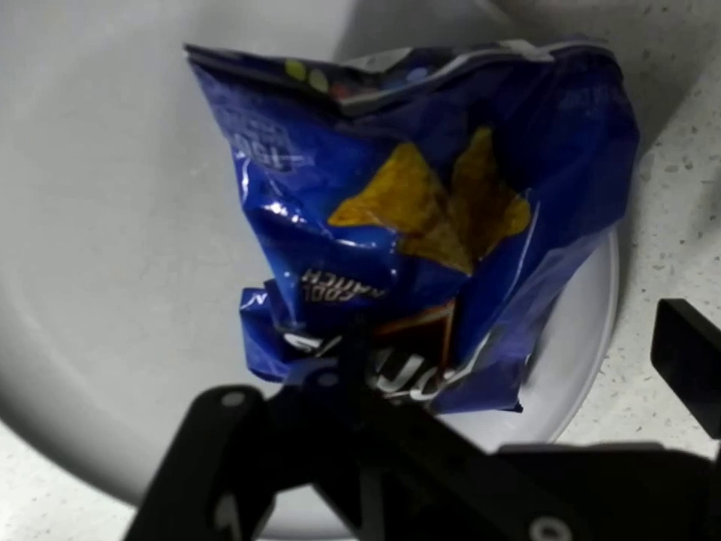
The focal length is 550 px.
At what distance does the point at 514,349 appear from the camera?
18.0 centimetres

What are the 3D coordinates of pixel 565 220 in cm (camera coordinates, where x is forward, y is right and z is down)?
(14.2, 5.5, -1.3)

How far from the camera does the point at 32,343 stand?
247 millimetres

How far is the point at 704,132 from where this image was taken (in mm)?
173

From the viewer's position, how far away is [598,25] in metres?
0.163

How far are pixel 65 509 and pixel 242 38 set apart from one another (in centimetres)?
26.4

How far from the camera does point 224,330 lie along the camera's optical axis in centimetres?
23.4

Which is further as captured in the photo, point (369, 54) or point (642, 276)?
point (642, 276)

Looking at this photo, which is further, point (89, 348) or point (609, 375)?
point (89, 348)

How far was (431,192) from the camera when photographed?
0.130 metres

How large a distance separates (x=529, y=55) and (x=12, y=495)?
32.9 centimetres

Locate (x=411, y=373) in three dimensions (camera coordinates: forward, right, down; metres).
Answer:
(0.160, 0.015, 0.030)

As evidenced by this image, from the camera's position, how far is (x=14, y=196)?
21.6 cm

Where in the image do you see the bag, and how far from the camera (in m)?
(417, 218), 0.135 m

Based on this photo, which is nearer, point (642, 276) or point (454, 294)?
point (454, 294)

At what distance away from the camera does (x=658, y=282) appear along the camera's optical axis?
20.1 centimetres

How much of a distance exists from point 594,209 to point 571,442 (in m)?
0.144

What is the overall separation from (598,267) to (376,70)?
0.352 feet
